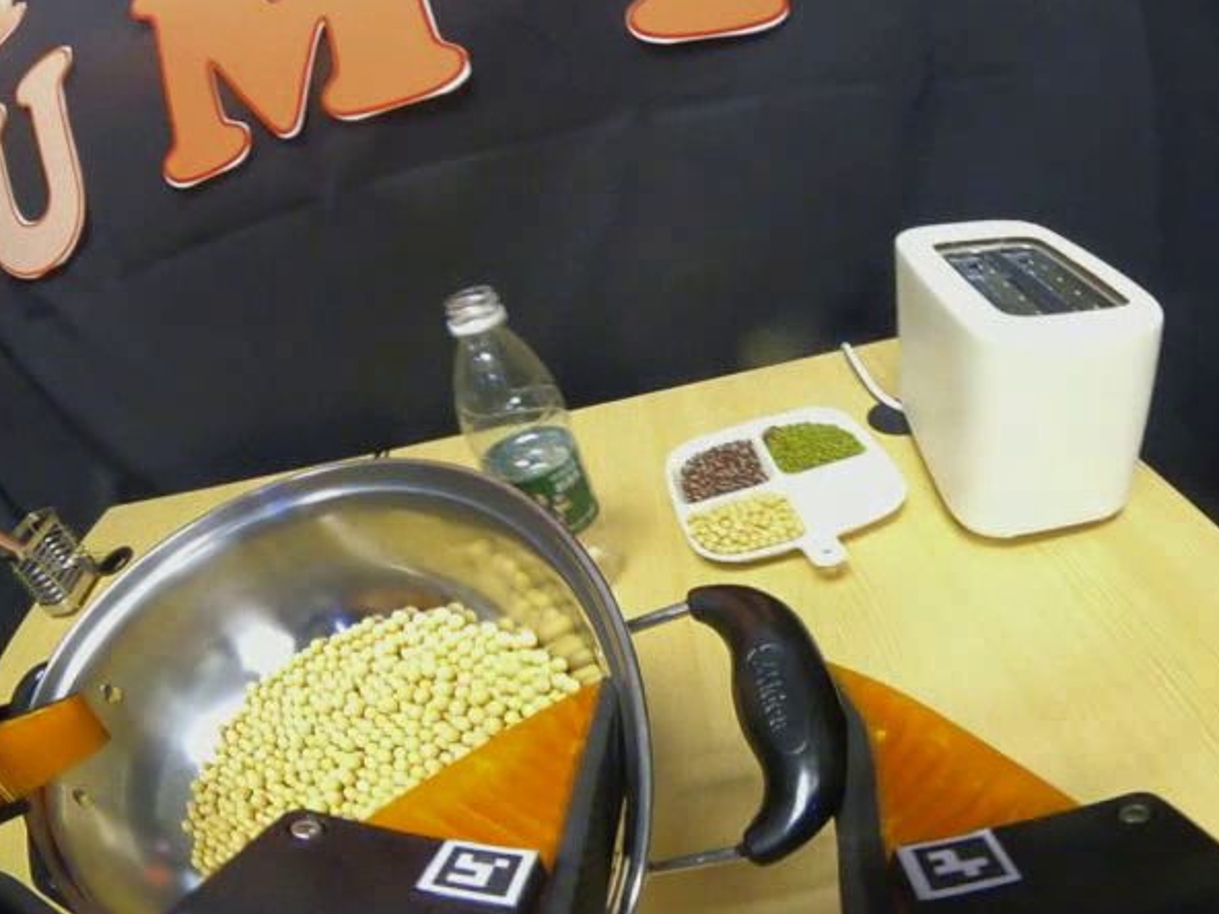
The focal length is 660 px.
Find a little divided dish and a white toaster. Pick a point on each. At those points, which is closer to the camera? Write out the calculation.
Little divided dish: pixel (781, 480), depth ≈ 46.2 cm
White toaster: pixel (1028, 330), depth ≈ 31.2 cm
Comparison: 31.2 < 46.2
Closer to the camera: white toaster
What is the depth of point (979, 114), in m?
0.635
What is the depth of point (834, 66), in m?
0.602
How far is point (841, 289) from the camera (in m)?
0.728
